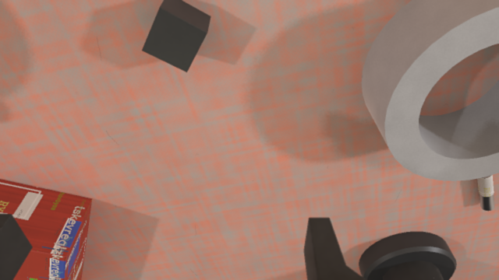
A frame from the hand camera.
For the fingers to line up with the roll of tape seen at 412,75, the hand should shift 11.1 cm to the right.
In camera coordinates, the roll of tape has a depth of 17.9 cm.
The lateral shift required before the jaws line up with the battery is 22.3 cm to the right.
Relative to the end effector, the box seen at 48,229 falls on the left.
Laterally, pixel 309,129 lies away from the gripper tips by 7.1 cm to the right.
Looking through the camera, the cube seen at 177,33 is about 18.5 cm away.
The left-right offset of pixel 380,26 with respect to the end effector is 10.6 cm to the right.
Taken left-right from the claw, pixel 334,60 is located 8.2 cm to the right.
